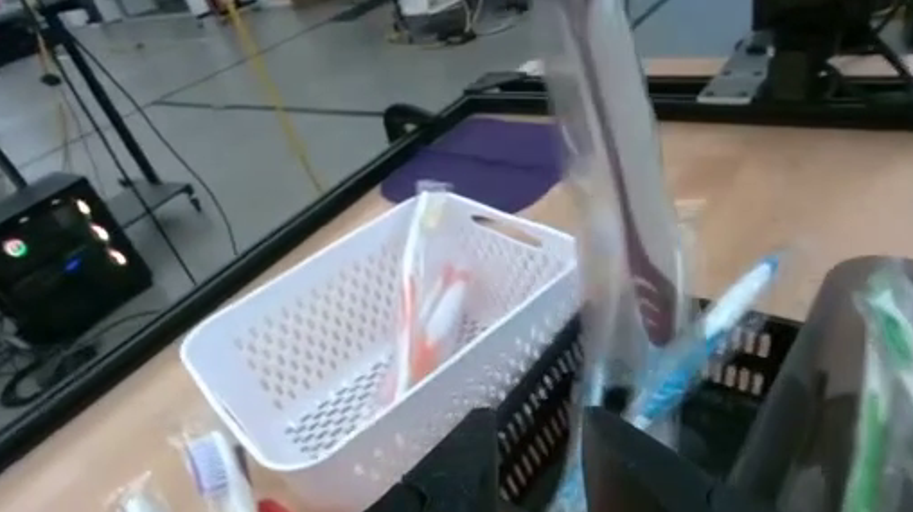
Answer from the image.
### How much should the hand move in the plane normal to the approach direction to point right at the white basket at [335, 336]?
left by 4.3in / down by 3.3in

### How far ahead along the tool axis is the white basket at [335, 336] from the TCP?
10.5in

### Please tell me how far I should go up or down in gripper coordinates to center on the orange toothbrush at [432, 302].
down by 2.4in

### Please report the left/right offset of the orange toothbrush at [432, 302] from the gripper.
left by 1.7in

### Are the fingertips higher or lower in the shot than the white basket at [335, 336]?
lower

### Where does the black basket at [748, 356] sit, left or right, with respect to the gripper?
right

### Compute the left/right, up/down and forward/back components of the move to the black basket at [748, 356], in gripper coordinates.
right by 5.0in / down by 2.4in / forward by 7.1in

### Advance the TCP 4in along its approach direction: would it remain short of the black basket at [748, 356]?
yep

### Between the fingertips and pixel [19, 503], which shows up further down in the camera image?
pixel [19, 503]

